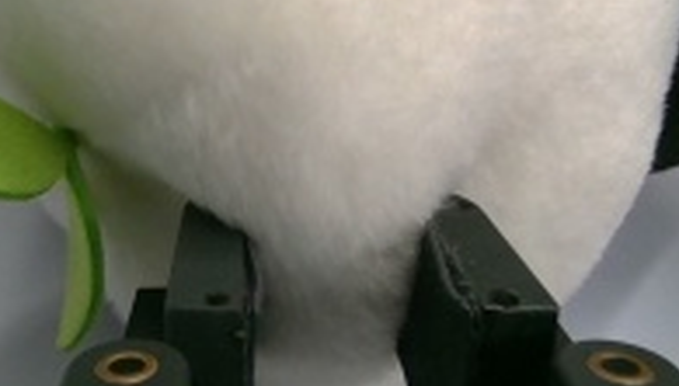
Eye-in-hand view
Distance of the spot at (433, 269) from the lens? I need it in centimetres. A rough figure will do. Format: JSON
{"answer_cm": 9}
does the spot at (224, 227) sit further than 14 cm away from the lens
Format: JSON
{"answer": false}
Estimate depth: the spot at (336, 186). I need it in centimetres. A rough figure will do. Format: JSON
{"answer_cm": 9}
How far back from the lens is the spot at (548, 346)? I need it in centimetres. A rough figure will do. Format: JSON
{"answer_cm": 8}
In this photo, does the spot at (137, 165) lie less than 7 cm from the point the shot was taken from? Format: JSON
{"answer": false}
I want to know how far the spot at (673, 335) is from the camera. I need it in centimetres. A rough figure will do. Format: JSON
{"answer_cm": 26}
